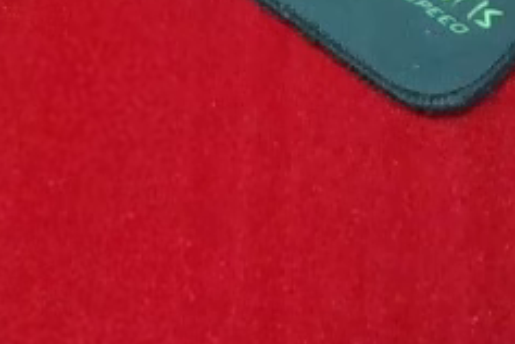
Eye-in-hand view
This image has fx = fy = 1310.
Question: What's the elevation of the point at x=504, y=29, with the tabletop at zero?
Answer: About 0 mm

